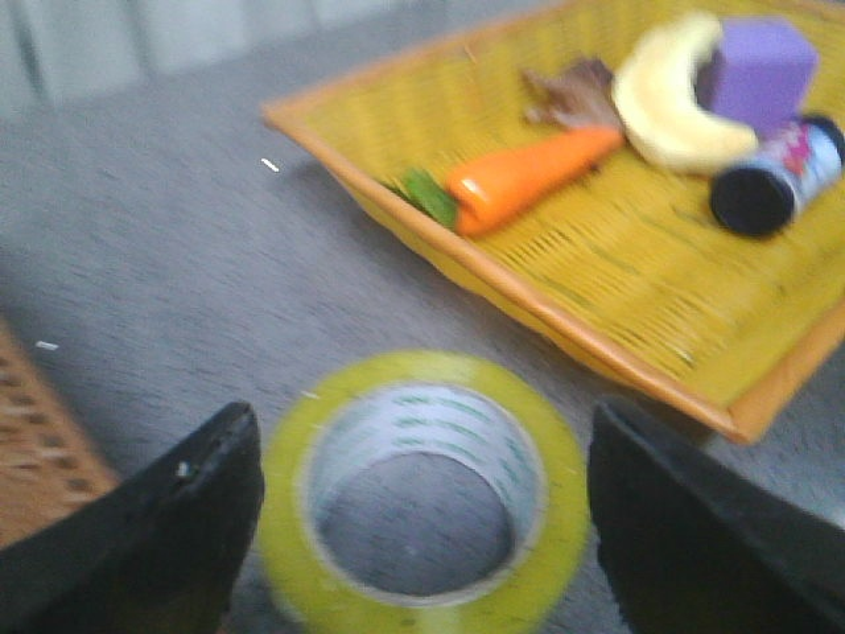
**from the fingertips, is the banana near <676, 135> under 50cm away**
Yep

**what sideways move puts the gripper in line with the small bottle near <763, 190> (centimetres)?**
Right 18.9cm

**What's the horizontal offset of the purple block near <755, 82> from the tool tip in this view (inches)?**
Right 8.8in

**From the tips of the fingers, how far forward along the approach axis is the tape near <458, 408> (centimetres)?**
12.1cm

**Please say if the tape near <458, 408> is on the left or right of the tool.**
Right

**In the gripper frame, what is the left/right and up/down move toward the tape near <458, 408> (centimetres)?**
Right 1.6cm, down 5.8cm

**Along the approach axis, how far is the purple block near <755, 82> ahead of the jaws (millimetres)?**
352mm

